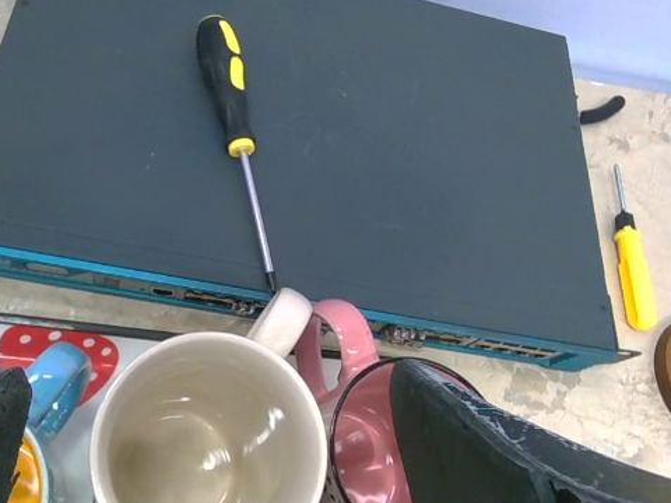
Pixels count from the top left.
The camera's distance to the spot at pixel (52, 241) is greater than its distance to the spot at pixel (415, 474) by 7.9 in.
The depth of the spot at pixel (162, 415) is 13.1 in.
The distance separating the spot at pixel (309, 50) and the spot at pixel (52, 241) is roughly 9.4 in.
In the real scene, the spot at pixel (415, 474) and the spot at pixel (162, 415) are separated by 9.4 in, point to point.
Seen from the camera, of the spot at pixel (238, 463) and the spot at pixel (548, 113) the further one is the spot at pixel (548, 113).
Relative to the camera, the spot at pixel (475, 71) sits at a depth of 19.8 in.
